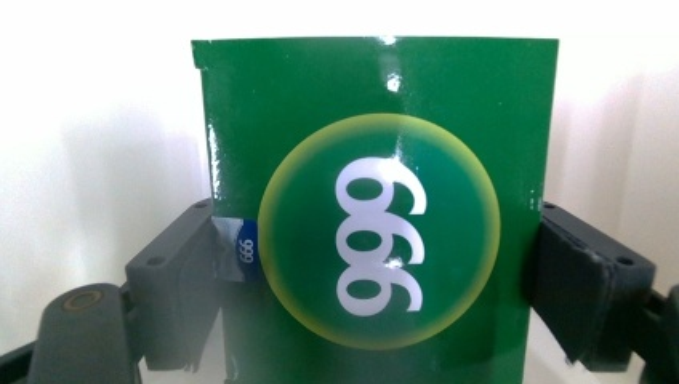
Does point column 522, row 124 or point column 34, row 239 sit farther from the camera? Point column 34, row 239 is further away.
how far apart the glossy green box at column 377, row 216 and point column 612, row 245 ~4.8 centimeters
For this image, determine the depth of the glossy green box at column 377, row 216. I'd estimate 7.6 centimeters.
